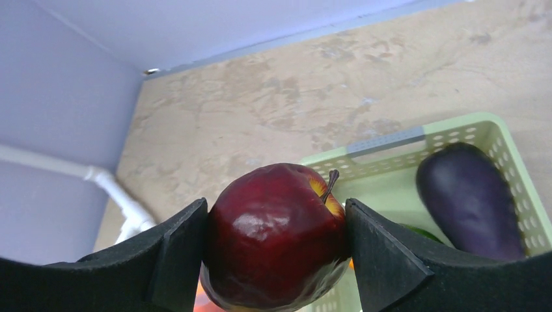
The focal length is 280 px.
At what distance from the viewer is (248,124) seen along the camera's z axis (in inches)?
19.71

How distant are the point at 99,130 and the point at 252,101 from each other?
0.389 meters

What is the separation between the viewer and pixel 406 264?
0.255 ft

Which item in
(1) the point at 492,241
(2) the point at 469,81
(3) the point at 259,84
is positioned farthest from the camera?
(3) the point at 259,84

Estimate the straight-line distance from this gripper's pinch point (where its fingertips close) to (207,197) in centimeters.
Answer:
36.8

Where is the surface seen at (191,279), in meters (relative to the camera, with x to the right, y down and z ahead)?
(-0.037, 0.049, 0.116)

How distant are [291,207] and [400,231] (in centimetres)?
4.4

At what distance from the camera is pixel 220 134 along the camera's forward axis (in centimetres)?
52.5

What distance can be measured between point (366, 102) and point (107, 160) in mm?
587

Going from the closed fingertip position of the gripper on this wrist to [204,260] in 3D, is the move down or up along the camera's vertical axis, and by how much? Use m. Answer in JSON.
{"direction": "down", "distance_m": 0.020}

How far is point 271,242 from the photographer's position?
114mm

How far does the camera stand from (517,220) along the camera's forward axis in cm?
25.8

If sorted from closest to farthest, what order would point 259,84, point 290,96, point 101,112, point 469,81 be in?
point 469,81
point 290,96
point 259,84
point 101,112

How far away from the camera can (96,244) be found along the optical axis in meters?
0.591

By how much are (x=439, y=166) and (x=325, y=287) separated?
0.207m

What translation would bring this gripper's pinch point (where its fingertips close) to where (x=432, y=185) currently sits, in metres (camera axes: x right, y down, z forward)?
(0.152, -0.001, 0.130)

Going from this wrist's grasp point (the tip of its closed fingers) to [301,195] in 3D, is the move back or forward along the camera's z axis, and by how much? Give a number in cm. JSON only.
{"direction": "back", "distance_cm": 2.2}

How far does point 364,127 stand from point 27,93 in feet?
2.023

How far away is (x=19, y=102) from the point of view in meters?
0.516

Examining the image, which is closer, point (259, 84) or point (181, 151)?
point (259, 84)

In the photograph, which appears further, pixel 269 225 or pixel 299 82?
pixel 299 82

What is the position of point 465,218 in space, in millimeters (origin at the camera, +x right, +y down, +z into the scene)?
(171, 54, 259)

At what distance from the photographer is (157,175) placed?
1.872 feet

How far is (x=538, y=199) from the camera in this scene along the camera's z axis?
224 millimetres

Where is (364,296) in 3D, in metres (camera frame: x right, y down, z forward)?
(0.035, 0.057, 0.117)

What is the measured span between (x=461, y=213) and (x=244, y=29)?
48.4cm

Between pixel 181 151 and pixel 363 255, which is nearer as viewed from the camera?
pixel 363 255
